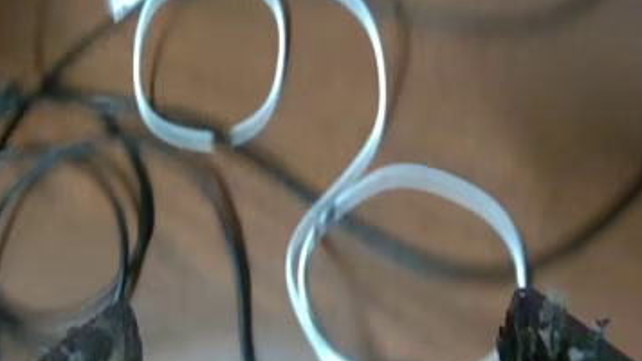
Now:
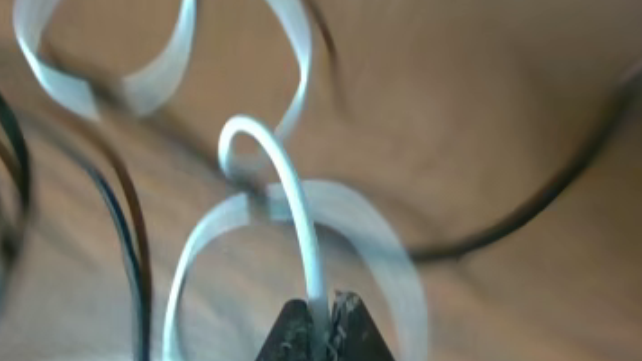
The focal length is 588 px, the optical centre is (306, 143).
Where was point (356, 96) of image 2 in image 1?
[428, 134]
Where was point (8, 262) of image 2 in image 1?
[133, 279]
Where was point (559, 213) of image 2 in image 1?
[614, 235]
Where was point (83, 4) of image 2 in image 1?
[197, 62]
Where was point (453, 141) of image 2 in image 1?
[515, 172]
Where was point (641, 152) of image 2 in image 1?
out of view
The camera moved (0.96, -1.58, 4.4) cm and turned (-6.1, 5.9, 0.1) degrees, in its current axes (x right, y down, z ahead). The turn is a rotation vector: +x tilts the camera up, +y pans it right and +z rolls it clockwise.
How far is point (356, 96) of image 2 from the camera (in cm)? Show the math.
In image 1: (428, 134)
Lens distortion: small
Without the rotation = (428, 134) rotated by (6.1, -5.9, -0.1) degrees = (366, 71)
Disparity in y = 71 - 96 = -25 px
Pixels from centre = 71 - 143 = -72 px
Depth = (focal length · move down - pixels from centre · move ahead) / disparity = (588 · (-1.58) - (-72) · 4.4) / (-25) = (-929.04 - (-316.8)) / (-25) = -612.24 / (-25) = 24.5 cm
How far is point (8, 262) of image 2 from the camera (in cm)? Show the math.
In image 1: (133, 279)
Lens distortion: small
Without the rotation = (133, 279) rotated by (6.1, -5.9, -0.1) degrees = (69, 218)
Disparity in x = 69 - 8 = 61 px
Pixels from centre = 69 - 306 = -237 px
Depth = (focal length · move right - pixels from centre · move ahead) / disparity = (588 · 0.96 - (-237) · 4.4) / 61 = (564.48 - (-1042.8)) / 61 = 1607.28 / 61 = 26.3 cm
